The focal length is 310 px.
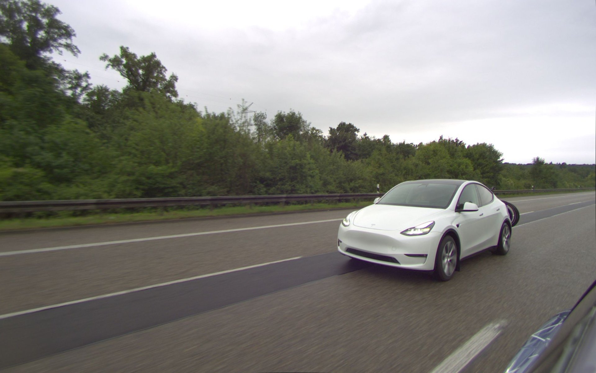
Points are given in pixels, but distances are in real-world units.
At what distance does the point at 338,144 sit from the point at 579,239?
47.9 m

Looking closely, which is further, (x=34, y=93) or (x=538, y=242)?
(x=34, y=93)

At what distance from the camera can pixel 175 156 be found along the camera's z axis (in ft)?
56.4

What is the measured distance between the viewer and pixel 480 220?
5.69 meters

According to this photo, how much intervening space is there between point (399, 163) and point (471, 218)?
31.3 m

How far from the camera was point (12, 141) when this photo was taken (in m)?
12.8

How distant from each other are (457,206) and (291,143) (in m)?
19.1

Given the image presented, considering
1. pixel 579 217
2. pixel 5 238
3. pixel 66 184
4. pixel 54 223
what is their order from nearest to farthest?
1. pixel 5 238
2. pixel 54 223
3. pixel 66 184
4. pixel 579 217

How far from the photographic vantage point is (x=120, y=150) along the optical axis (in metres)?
17.3

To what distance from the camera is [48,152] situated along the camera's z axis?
12.7m

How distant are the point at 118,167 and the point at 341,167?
1544 centimetres

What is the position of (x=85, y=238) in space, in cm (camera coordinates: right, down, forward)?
(-530, 135, 783)

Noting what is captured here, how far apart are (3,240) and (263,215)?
8349 millimetres

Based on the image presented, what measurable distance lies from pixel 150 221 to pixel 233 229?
338cm

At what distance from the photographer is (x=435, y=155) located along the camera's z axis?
3500 centimetres

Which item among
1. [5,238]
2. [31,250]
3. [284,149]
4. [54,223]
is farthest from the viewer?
[284,149]

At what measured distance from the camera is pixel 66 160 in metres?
12.8

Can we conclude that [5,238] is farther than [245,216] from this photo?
No

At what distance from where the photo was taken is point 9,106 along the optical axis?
1442 centimetres

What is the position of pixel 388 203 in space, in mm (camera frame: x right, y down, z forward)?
(1931, 395, 6311)

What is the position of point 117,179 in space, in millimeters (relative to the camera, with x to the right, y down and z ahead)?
(-7866, -135, 13710)

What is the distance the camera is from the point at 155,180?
1479cm

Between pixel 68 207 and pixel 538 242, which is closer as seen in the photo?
pixel 538 242
